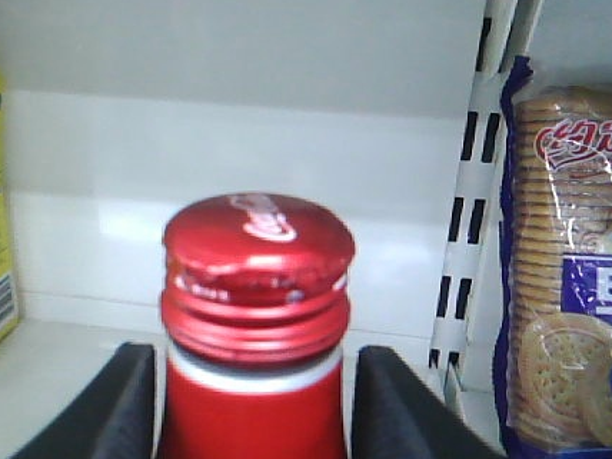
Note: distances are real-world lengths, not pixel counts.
As the crow flies, the point at 273,399 to the point at 331,180 is 324 mm.
From the camera's viewpoint, the closer of the point at 536,63 and the point at 263,180 is the point at 536,63.
Along the camera's viewing axis, the point at 36,425 is 355 mm out.
The distance from the camera to the point at 331,180 is 414 mm.
From the camera, the point at 599,218 is more distant than the point at 273,399 by 230 mm.
Between the point at 36,425 and the point at 599,218, the distance is 287 mm.
The point at 408,313 appears at a camera distance of 440 mm.
